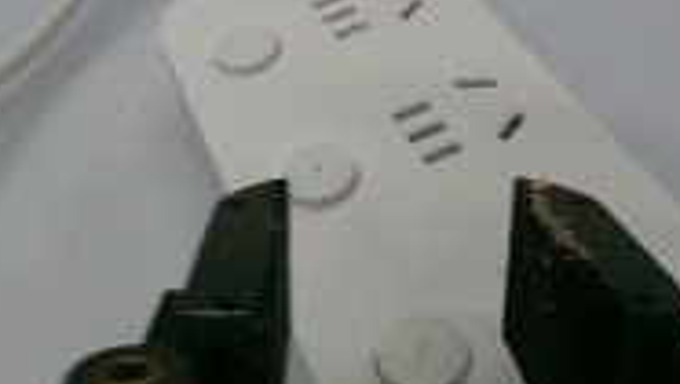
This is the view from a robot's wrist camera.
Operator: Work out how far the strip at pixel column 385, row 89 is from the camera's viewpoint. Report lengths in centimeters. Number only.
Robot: 16.0
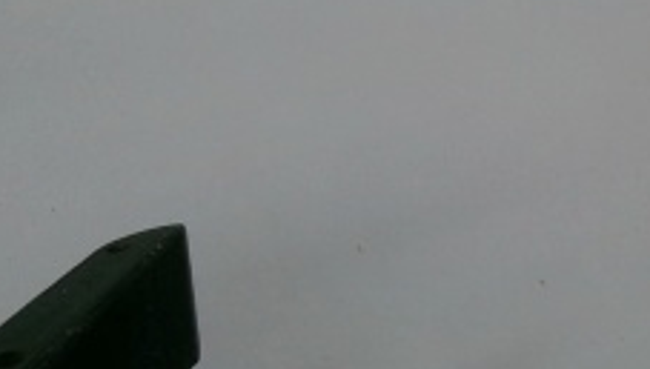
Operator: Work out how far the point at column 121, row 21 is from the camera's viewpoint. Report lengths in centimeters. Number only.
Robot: 30.6
